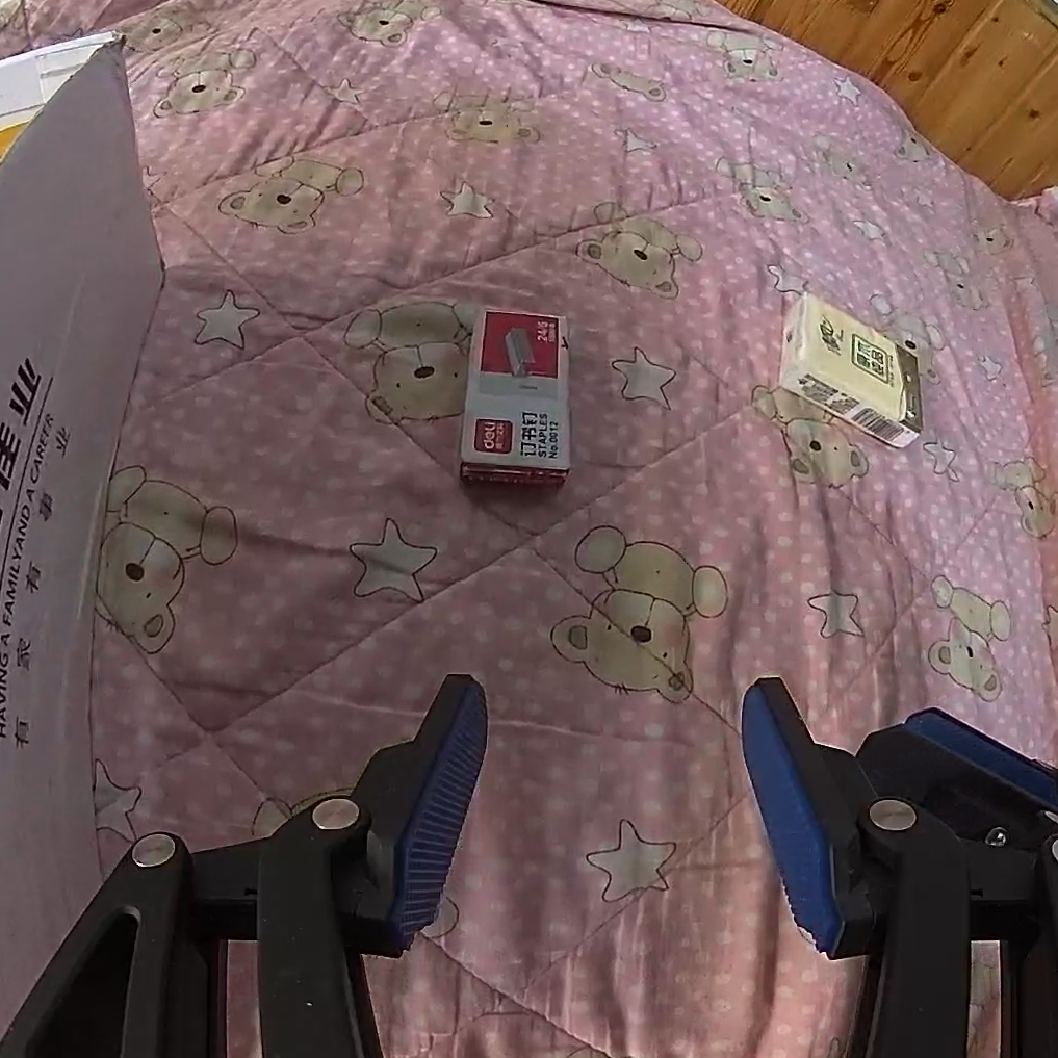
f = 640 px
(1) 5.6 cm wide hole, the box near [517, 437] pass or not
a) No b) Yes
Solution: b)
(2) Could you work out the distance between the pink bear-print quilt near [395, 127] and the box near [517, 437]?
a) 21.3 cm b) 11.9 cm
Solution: a)
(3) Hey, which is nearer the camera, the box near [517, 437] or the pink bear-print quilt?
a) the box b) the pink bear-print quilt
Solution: a)
